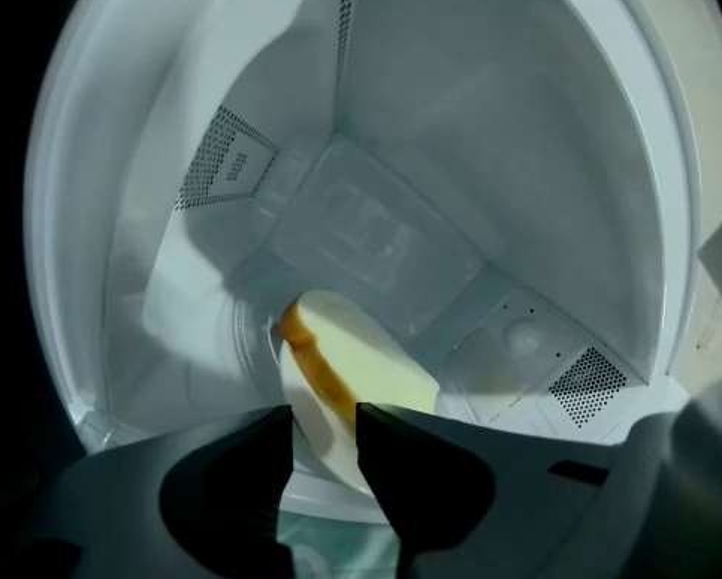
Which is further off, the spot at column 284, row 163 or the spot at column 207, row 244?
A. the spot at column 207, row 244
B. the spot at column 284, row 163

B.

how far away is the spot at column 284, row 163 from the spot at column 229, row 279
A. 131 mm
B. 60 mm
C. 194 mm
D. 88 mm

A.

What is the depth value of the spot at column 271, row 214?
A. 236 mm
B. 394 mm
C. 141 mm

A.

What's the camera depth reading for the spot at column 229, row 279?
A. 156 mm
B. 331 mm

A.

Relative to the camera, is the spot at column 180, row 205 nearer than the spot at column 224, row 229?
A. Yes
B. No

A.

I'm wondering how far the spot at column 523, row 388 is from the spot at column 224, row 229.
A. 304 mm
B. 189 mm
C. 491 mm

A.

What's the depth to the spot at column 523, row 388?
A. 192 mm
B. 699 mm
C. 1335 mm
D. 366 mm

A.

